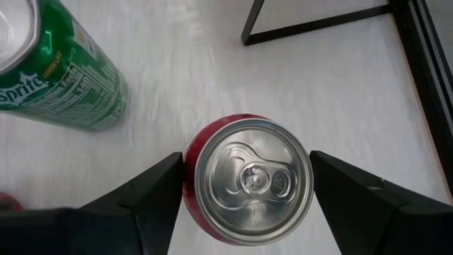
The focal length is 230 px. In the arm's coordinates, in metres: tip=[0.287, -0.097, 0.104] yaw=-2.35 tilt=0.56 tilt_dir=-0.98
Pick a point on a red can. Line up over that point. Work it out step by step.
Red can: pixel (253, 179)
Going straight down, the gripper lands at: (247, 166)
Gap right in the picture ≈ 0.000 m
Gap up in the picture ≈ -0.006 m
Picture right, in the arm's axes = (cos(yaw), sin(yaw)) = (cos(-2.35), sin(-2.35)) = (-0.703, -0.711)
Picture up, in the arm's axes = (-sin(yaw), cos(yaw)) = (0.711, -0.703)
Move = gap right × picture right + gap up × picture up = 0.000 × (-0.703, -0.711) + (-0.006) × (0.711, -0.703) = (-0.004, 0.004) m
Target = tip + move = (0.287, -0.097) + (-0.004, 0.004) = (0.283, -0.093) m
Distance to move = √((-0.004)² + 0.004²) = 0.006 m
Already lined up (within 0.02 m)? 0.006 < 0.02, so yes
